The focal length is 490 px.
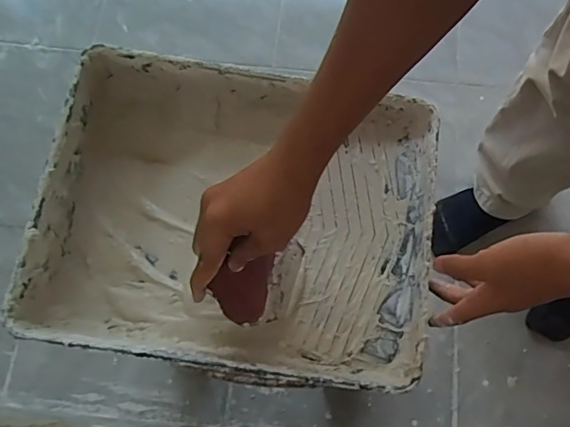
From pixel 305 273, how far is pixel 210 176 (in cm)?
13.8

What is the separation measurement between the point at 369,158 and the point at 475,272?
17.0 cm

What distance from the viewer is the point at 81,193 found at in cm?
50.5

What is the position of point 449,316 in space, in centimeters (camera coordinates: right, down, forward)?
(14.0, 8.7, 41.8)

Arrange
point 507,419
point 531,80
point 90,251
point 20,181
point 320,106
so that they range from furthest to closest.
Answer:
point 20,181, point 507,419, point 531,80, point 90,251, point 320,106

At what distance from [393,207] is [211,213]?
19.2cm

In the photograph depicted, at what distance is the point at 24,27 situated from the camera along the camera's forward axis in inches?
42.09

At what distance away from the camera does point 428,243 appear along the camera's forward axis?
0.451m

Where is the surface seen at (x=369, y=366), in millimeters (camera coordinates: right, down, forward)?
(77, 137, 450)

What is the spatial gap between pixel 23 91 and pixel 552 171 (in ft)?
3.357

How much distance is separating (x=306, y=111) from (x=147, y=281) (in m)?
0.244

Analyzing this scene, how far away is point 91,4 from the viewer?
42.08 inches

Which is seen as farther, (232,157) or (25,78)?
(25,78)

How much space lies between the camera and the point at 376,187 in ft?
1.600

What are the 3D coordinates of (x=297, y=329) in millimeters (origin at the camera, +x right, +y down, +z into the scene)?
(12, 107, 463)

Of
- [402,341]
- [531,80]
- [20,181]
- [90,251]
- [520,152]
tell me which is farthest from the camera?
[20,181]

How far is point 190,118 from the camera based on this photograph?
1.702 ft

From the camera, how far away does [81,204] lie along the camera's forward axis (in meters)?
0.504

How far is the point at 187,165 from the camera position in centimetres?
51.2

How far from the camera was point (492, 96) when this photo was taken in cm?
99.9

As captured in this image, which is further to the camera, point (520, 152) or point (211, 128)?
point (520, 152)

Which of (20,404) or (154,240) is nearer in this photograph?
(154,240)

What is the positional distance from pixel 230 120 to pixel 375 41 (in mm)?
216
